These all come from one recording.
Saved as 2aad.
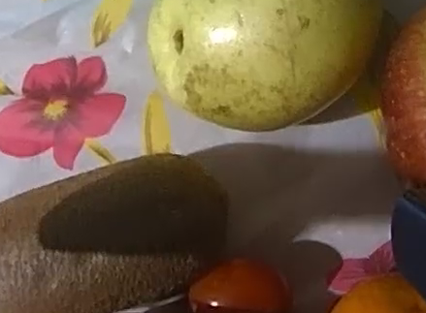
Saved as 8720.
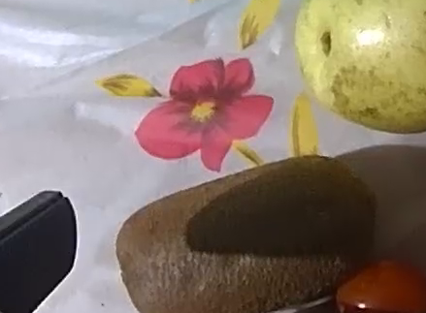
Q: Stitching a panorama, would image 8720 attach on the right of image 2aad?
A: no
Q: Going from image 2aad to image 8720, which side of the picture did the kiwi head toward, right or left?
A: right
